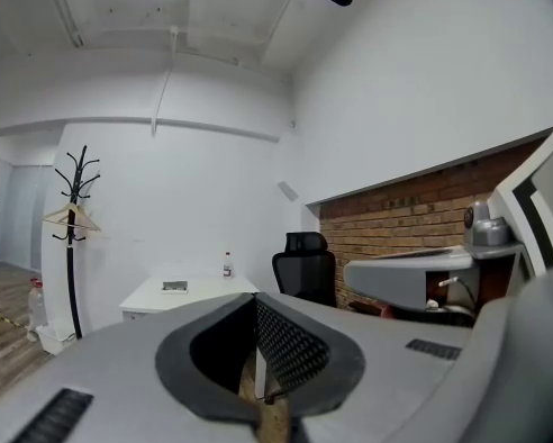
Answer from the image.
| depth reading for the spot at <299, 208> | 160 centimeters. |
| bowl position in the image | Not in this picture. |
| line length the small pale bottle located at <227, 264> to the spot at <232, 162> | 95 centimeters. |
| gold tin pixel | Gold tin not visible. |
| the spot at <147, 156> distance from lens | 121 centimeters. |
